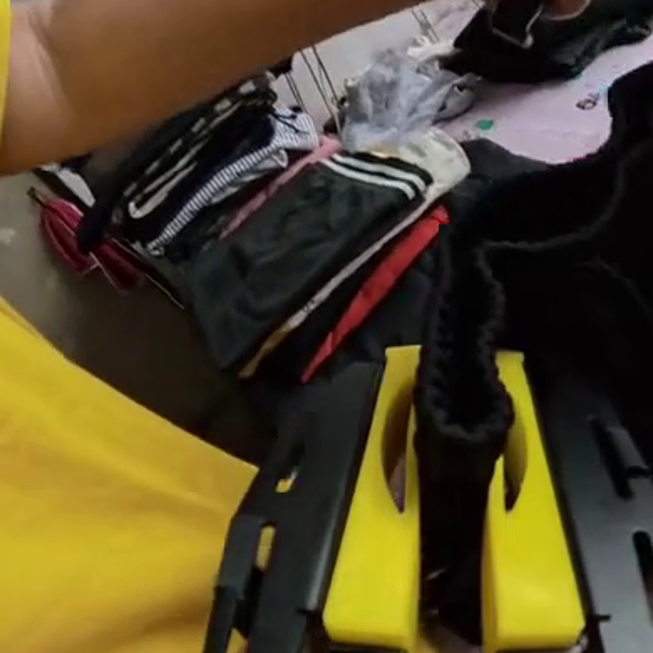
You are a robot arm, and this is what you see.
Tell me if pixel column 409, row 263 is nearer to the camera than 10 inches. no
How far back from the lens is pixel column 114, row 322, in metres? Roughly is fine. 1.95
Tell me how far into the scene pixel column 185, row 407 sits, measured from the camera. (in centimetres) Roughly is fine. 223
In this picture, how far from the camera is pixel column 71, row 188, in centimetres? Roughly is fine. 164
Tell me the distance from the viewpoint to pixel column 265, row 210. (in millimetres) 777
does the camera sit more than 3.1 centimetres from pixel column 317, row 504 yes
